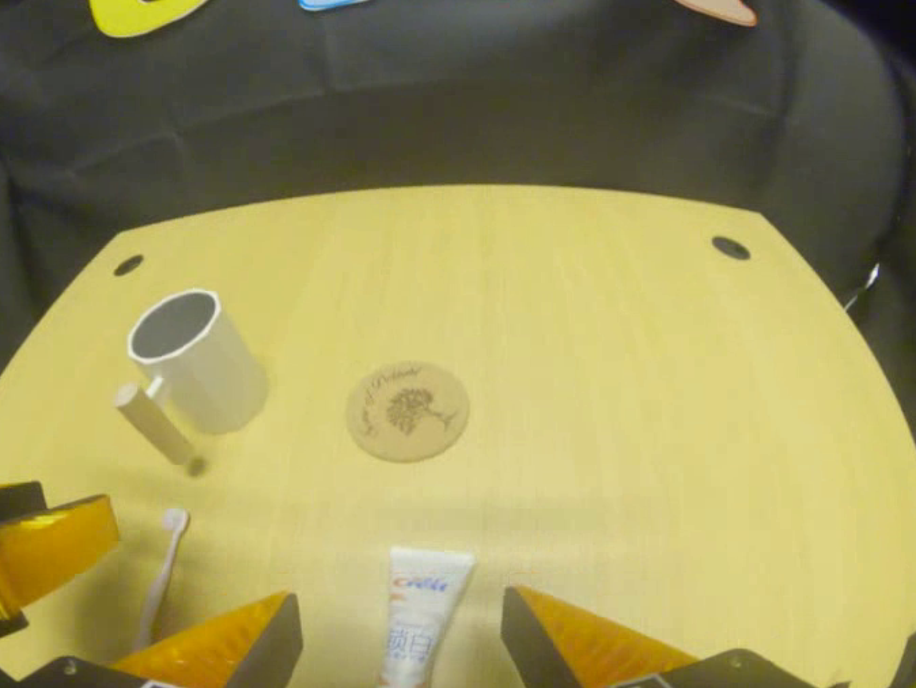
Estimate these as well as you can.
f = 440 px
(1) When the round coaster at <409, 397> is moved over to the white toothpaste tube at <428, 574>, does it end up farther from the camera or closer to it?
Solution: Closer.
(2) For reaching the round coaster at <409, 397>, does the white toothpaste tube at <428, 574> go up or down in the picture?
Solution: Up.
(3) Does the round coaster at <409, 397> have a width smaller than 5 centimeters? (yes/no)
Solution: No.
